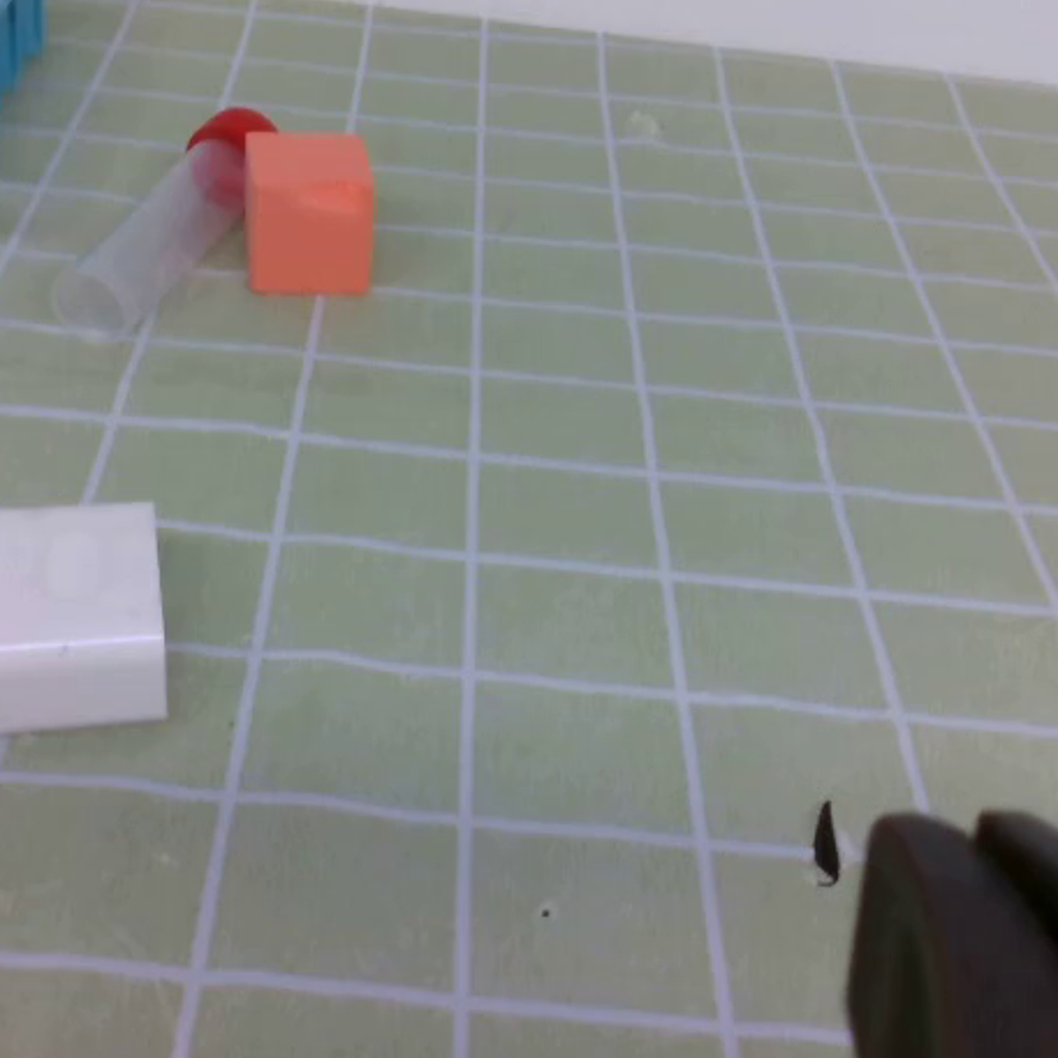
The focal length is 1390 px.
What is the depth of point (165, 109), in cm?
52.5
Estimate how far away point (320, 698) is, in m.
0.315
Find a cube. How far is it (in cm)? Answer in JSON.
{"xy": [309, 184], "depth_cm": 42.0}
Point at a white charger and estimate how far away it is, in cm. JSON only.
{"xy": [26, 607], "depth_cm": 28.7}
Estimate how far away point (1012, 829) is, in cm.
10.8
